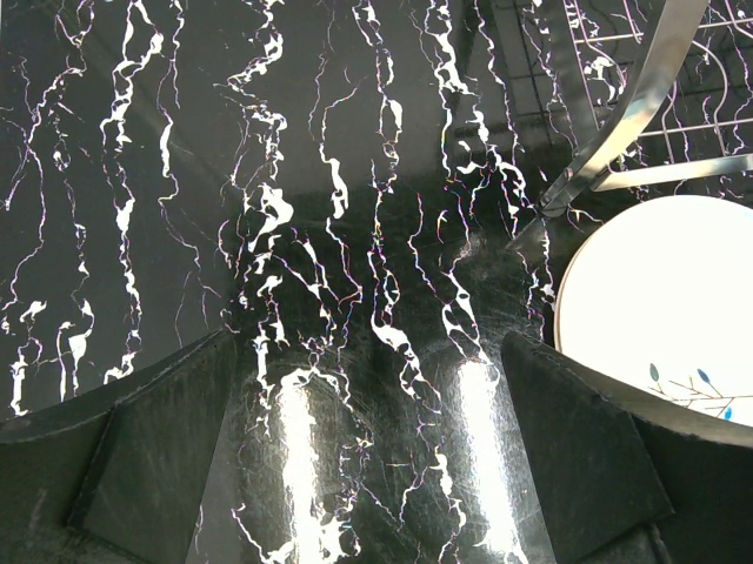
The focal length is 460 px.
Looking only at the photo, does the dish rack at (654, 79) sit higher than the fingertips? Yes.
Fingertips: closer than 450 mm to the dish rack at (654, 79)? Yes.
